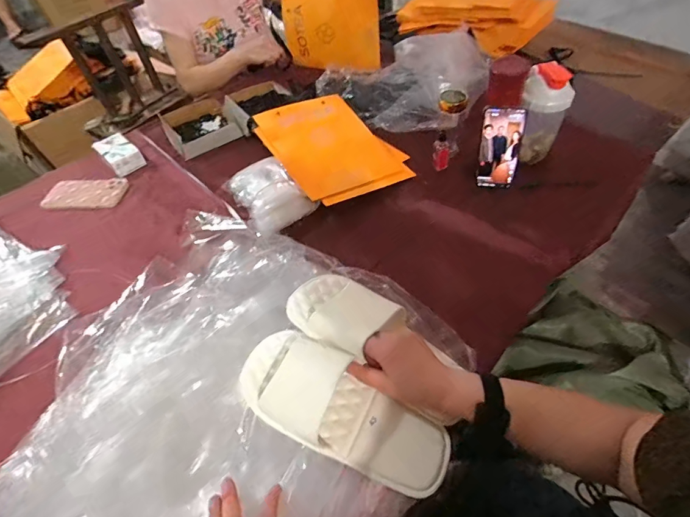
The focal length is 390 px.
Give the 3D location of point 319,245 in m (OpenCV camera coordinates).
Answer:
(-0.048, -0.026, 0.763)

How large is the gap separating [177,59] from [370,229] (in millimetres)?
1032

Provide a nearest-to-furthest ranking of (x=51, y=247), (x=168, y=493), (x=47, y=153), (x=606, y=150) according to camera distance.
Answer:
(x=168, y=493), (x=51, y=247), (x=606, y=150), (x=47, y=153)

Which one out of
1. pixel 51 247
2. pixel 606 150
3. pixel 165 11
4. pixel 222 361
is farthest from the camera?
pixel 165 11

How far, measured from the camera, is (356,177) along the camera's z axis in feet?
2.63

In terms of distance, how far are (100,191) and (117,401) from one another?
54.5 centimetres

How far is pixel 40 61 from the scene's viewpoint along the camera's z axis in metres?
1.58

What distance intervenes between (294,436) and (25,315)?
1.694 feet

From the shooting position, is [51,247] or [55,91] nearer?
[51,247]

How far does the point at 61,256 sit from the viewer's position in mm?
758

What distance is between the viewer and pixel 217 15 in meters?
1.26

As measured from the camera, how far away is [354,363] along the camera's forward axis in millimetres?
509

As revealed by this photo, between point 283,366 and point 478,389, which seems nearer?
point 478,389

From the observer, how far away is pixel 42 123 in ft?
4.61

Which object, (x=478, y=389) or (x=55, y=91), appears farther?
(x=55, y=91)

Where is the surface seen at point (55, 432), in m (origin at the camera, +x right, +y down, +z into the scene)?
(-0.352, 0.211, 0.507)

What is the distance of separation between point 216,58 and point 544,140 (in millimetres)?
1092

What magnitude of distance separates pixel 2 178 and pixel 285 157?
34.74 inches

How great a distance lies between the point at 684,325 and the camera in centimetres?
145.5

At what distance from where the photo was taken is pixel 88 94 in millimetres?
1576

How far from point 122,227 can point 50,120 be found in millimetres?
969

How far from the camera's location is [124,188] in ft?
2.92

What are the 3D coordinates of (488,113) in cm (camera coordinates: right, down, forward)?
(27.2, -27.4, 69.7)
